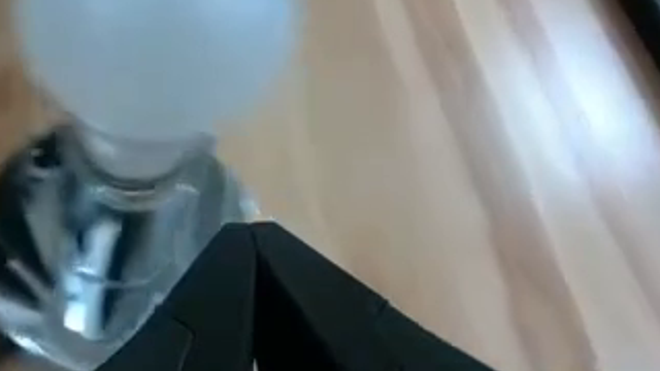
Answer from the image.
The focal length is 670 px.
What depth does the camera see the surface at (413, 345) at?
7.1 centimeters

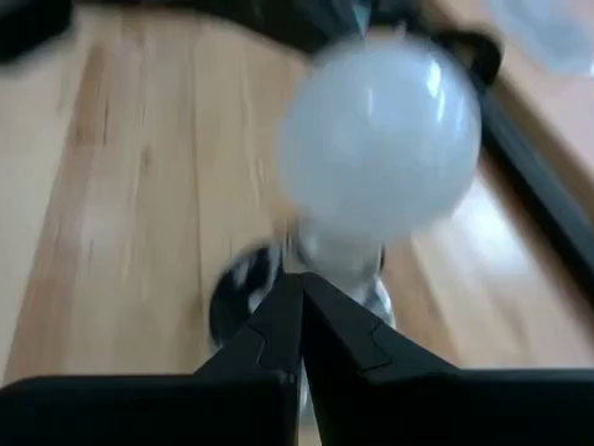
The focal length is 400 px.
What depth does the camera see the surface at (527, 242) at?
29.6 centimeters

